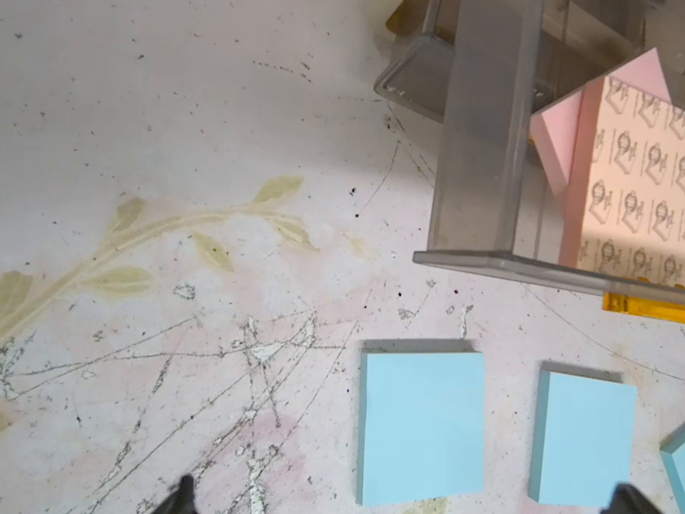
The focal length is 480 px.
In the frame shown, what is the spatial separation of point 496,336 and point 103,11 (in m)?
0.280

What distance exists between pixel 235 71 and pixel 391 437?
0.209 metres

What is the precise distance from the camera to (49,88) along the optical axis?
248mm

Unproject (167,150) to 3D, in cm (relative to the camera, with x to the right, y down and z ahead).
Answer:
(-8.7, -5.2, 26.0)

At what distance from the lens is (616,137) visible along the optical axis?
0.604 ft

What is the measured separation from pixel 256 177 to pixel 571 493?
27.0 centimetres

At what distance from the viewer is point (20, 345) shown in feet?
0.776

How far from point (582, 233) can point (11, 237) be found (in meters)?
0.249

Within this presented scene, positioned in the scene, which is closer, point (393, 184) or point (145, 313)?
point (145, 313)

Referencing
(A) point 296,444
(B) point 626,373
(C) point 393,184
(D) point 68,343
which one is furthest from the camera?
(B) point 626,373

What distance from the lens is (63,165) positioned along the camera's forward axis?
0.811 ft

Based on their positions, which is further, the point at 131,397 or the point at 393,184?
the point at 393,184

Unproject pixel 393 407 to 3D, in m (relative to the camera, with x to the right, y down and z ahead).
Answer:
(0.030, 0.079, 0.272)

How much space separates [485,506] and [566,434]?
6.9cm

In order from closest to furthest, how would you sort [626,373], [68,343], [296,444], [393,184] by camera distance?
[68,343], [296,444], [393,184], [626,373]

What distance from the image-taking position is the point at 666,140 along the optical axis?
190 mm

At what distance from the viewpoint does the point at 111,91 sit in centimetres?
25.5

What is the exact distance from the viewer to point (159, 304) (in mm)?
253

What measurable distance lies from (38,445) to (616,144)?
27.9cm

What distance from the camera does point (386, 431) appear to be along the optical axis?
0.883 feet

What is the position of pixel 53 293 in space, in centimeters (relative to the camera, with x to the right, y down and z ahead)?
(-13.0, 1.5, 24.2)

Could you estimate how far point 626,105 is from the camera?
7.33 inches

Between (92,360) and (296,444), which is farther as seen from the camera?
(296,444)
